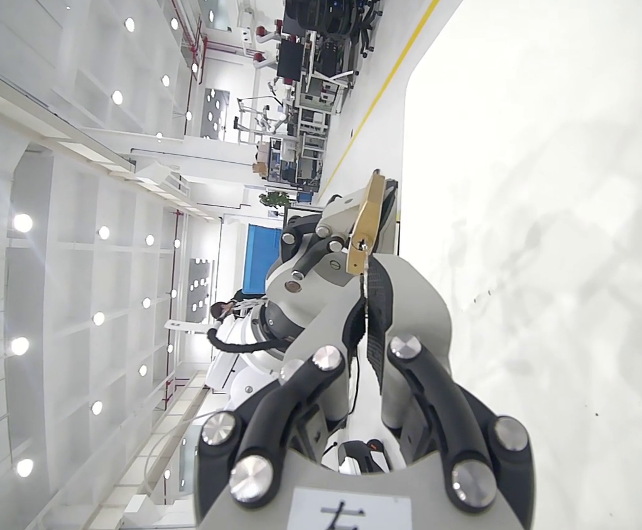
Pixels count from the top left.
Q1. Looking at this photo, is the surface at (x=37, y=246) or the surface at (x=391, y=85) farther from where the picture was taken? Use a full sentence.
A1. Depth comparison of the surface at (x=37, y=246) and the surface at (x=391, y=85): the farther is the surface at (x=37, y=246).

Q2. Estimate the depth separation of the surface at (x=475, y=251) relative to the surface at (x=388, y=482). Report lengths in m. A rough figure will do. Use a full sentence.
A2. The difference in camera distance, the surface at (x=475, y=251) minus the surface at (x=388, y=482), is 0.2 metres.

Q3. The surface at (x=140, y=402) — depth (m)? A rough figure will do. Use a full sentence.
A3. The camera sees the surface at (x=140, y=402) at a depth of 5.6 metres.

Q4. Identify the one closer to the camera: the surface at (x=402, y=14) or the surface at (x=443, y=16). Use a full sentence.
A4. The nearer to the camera, of the surface at (x=402, y=14) and the surface at (x=443, y=16), is the surface at (x=443, y=16).

